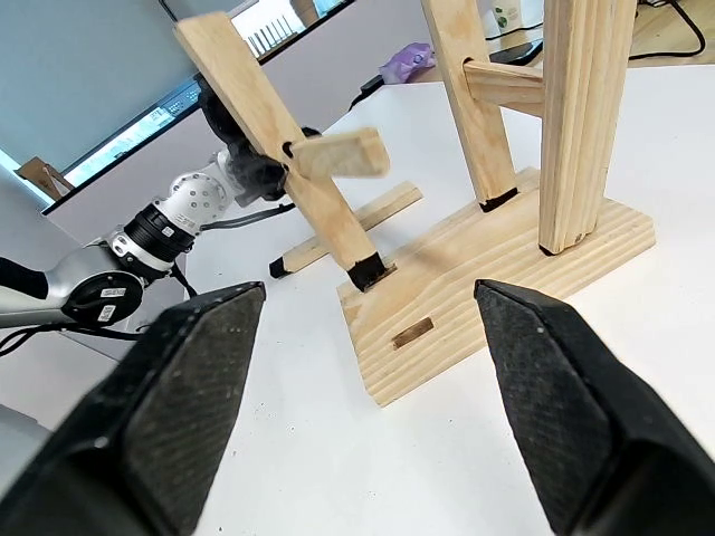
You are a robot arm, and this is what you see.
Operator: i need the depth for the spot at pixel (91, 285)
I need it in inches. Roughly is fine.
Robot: ~14 inches
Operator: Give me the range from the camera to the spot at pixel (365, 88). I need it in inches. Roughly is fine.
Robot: ~41 inches
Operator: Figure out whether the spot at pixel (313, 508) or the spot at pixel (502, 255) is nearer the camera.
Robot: the spot at pixel (313, 508)
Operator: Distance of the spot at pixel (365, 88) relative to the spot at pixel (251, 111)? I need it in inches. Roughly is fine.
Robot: ~36 inches
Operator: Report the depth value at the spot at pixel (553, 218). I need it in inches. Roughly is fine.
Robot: ~9 inches
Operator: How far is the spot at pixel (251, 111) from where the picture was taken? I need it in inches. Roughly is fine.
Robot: ~10 inches
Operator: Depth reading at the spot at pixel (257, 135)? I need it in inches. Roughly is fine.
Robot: ~10 inches
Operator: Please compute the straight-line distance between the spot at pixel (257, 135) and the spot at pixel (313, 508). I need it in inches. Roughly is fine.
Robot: ~11 inches
